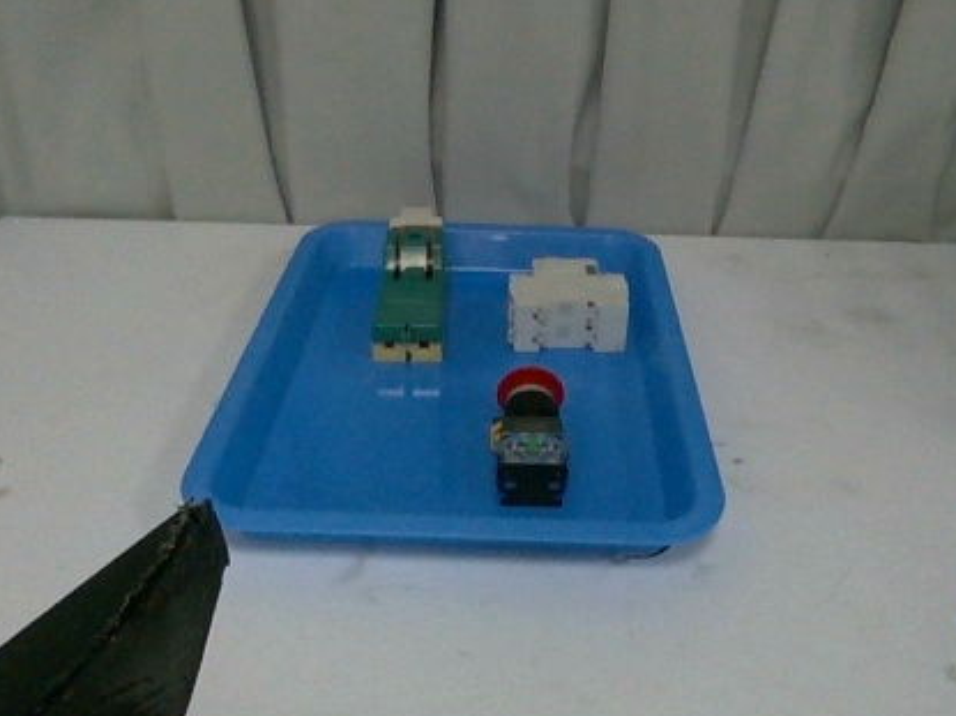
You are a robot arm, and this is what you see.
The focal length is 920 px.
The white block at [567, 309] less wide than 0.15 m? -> yes
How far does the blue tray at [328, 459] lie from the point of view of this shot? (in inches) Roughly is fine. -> 20 in
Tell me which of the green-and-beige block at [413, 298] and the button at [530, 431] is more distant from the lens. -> the green-and-beige block
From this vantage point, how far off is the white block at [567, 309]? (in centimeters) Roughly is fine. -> 59 cm
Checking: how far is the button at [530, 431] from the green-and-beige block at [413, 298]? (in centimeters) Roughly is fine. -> 16 cm
